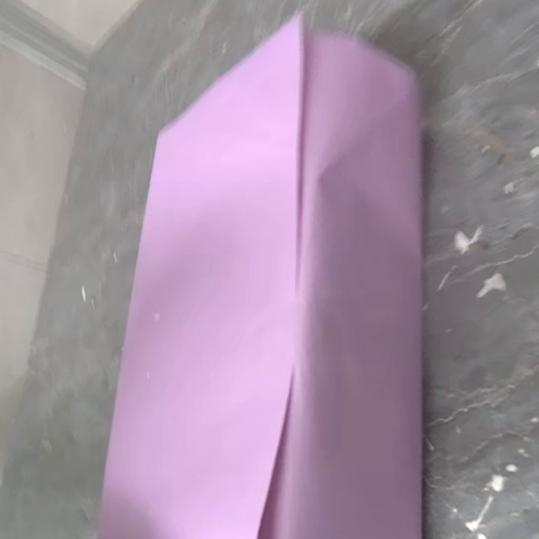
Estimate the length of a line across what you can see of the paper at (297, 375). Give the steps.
Actual size ~ 14.1 cm
Opposite edges: (119, 376), (422, 375)
Size in the image = sqrt((422 - 119)**2 + (376 - 375)**2) = 303 px
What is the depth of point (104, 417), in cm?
44.0
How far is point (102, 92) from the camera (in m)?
0.624
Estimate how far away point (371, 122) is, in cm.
20.1
